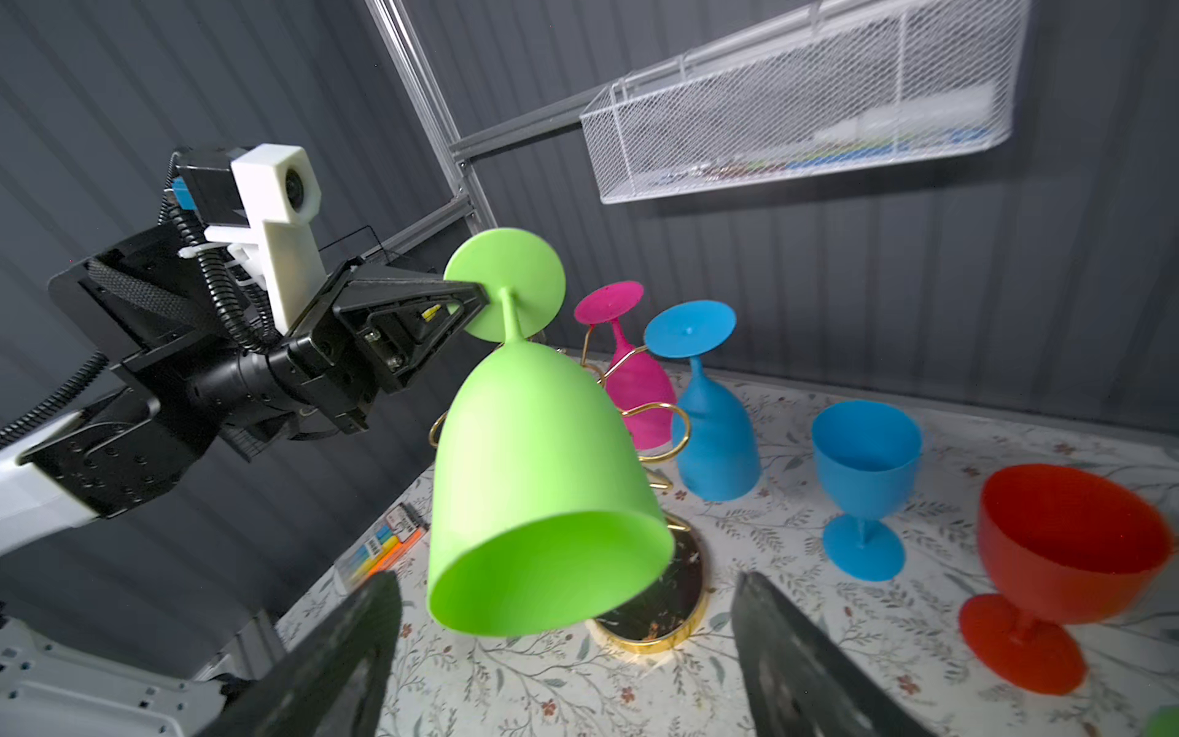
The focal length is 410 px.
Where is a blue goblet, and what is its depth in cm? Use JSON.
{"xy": [718, 462], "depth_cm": 37.8}
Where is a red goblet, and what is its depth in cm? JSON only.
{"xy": [1058, 572], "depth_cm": 25.9}
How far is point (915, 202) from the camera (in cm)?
46.6
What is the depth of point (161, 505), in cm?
60.5
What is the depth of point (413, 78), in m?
0.785
